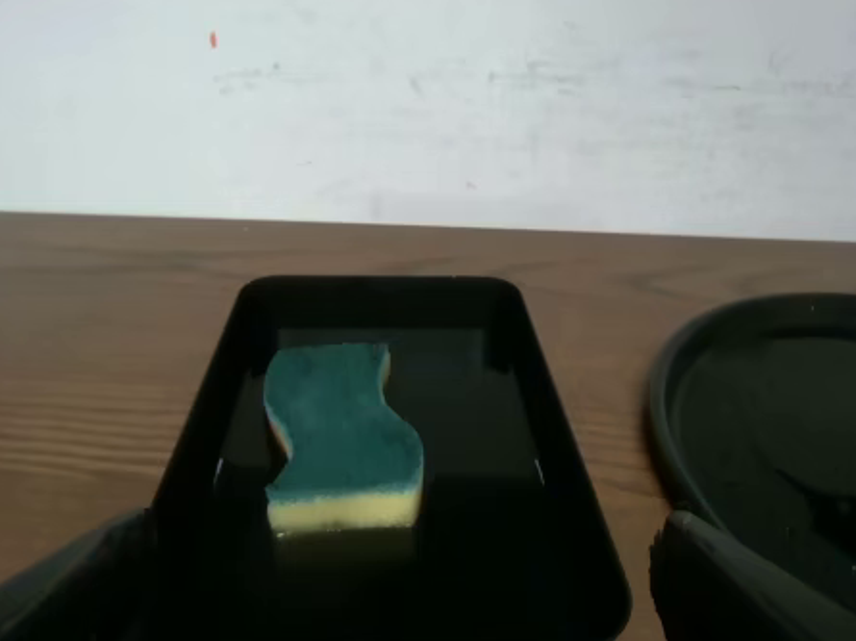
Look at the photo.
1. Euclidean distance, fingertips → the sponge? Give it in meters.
0.193 m
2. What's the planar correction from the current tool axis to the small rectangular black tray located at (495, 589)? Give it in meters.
0.038 m right, 0.150 m down
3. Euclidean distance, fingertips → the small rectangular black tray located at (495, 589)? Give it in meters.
0.196 m
